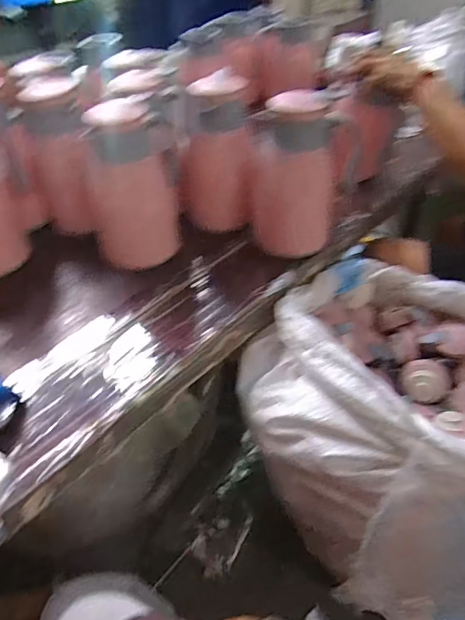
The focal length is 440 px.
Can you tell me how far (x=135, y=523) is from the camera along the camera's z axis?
101.0 cm

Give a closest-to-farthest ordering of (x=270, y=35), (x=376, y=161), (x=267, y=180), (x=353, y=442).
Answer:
1. (x=353, y=442)
2. (x=267, y=180)
3. (x=376, y=161)
4. (x=270, y=35)

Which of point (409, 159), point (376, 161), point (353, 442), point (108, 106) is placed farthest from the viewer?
point (409, 159)

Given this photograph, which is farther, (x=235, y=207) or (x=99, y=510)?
(x=99, y=510)

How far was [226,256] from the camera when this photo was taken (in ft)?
2.791

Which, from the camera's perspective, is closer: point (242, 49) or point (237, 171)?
point (237, 171)

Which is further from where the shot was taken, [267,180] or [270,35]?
[270,35]

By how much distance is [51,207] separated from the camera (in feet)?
2.713

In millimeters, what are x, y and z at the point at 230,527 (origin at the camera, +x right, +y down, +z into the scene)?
(-5, 533, 1086)

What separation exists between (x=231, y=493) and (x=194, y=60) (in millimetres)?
1085

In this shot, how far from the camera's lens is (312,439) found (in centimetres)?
60.2

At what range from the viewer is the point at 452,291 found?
31.90 inches

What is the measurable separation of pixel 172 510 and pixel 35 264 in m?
0.649

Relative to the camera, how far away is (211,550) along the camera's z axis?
1052 millimetres

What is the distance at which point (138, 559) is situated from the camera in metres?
0.987

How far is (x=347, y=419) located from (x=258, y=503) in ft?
2.080

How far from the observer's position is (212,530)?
1076mm

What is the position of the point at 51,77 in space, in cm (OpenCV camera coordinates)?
(-31.1, -40.1, 76.4)

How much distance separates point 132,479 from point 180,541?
0.185 meters

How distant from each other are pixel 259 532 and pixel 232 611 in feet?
0.566

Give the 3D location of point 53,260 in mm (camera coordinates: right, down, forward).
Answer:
(-350, -97, 869)

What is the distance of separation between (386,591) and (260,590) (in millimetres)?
508

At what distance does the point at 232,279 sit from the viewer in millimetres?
855
